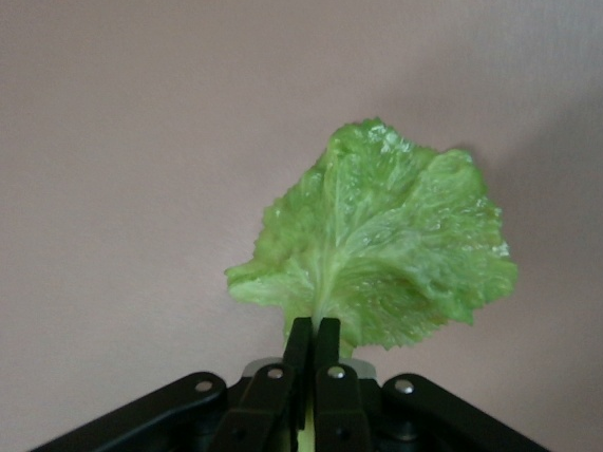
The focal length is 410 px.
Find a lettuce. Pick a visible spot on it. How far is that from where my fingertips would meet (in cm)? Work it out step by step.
Where the fingertips would meet: pixel (315, 357), depth ≈ 16.4 cm
Lettuce: pixel (385, 243), depth ≈ 17.7 cm
Ahead = object depth − fingertip depth = 17.7 − 16.4 = 1.3 cm
Right of the fingertips ≈ 3.0 cm
Down from the fingertips ≈ -4.5 cm
Distance = √(ahead² + right² + down²) = √(1.3² + 3.0² + (-4.5)²) = 5.6 cm
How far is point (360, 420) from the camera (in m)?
0.09
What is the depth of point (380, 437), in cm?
10.7
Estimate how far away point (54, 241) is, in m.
0.25
